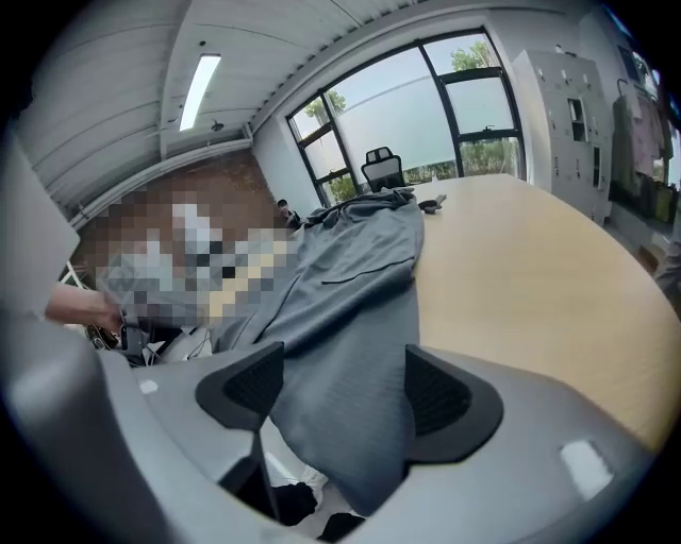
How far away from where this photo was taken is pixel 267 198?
130.09 inches

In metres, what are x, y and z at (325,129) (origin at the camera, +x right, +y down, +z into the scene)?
(-0.360, -2.401, 2.223)

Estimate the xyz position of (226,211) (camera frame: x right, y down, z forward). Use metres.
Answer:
(-2.361, -1.118, 2.626)

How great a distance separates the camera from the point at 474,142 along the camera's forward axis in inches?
54.95

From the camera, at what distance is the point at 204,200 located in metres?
2.272

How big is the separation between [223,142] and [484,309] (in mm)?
3855

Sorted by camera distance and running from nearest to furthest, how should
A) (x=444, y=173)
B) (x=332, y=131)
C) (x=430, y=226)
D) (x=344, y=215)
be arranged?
1. (x=430, y=226)
2. (x=344, y=215)
3. (x=444, y=173)
4. (x=332, y=131)

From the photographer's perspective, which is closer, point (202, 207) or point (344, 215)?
point (344, 215)

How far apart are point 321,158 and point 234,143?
176.2cm

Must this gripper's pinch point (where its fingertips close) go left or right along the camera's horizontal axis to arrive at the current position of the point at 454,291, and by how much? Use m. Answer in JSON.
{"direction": "right", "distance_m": 0.130}

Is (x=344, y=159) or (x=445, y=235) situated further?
(x=344, y=159)

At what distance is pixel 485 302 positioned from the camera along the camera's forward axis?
0.131m

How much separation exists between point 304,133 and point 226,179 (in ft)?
5.902

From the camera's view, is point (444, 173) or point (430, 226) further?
point (444, 173)

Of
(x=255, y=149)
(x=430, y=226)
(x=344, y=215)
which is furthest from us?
(x=255, y=149)

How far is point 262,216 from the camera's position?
3251 millimetres

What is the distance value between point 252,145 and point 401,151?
311.4 centimetres

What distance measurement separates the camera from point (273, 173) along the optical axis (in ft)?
9.821

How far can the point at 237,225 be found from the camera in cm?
284.6

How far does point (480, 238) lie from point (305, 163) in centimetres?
343.0

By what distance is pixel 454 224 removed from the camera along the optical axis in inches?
10.95

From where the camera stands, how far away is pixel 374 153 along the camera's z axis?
174.6 centimetres

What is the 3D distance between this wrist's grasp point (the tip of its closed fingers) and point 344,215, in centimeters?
44.8

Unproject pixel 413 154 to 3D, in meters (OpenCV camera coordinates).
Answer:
(0.971, -1.649, 1.924)

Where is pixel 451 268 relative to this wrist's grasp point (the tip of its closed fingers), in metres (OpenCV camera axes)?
(0.147, -0.053, 0.084)

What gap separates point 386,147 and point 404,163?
56.4 centimetres
